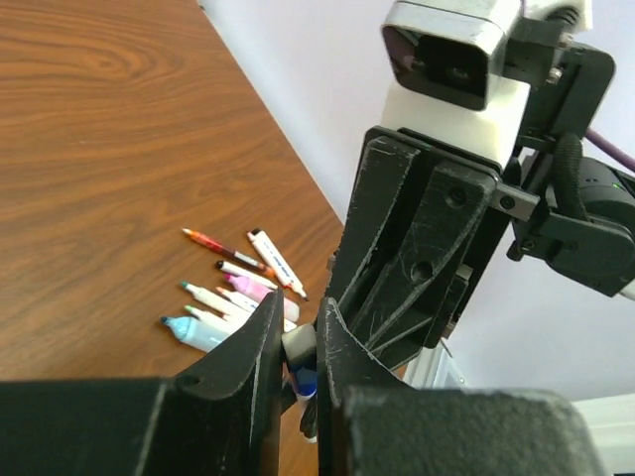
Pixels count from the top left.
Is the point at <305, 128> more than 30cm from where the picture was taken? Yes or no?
yes
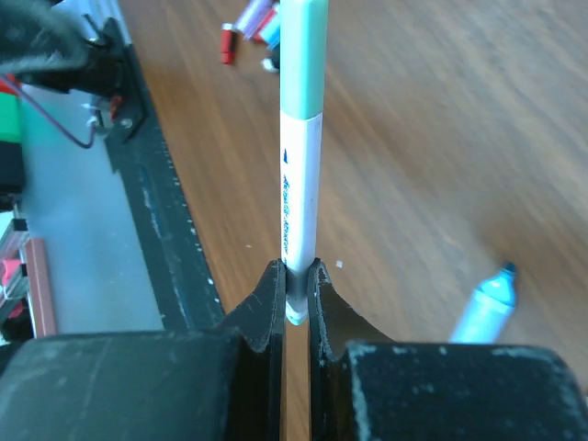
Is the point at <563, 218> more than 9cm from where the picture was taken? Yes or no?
yes
